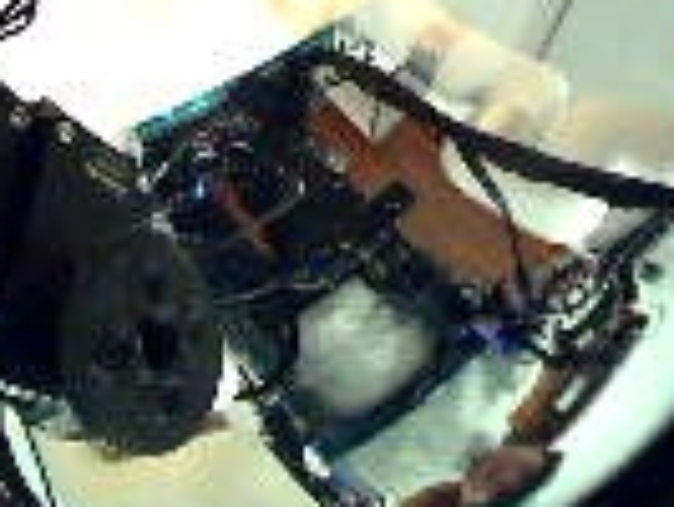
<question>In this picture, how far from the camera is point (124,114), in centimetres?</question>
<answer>33.9</answer>
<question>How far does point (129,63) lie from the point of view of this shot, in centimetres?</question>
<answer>28.0</answer>
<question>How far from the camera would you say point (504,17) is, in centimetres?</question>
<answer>123.3</answer>
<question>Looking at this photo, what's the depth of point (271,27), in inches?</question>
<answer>14.2</answer>
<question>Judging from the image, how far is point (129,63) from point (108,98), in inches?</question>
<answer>1.8</answer>
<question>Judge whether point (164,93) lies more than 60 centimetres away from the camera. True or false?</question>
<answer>false</answer>
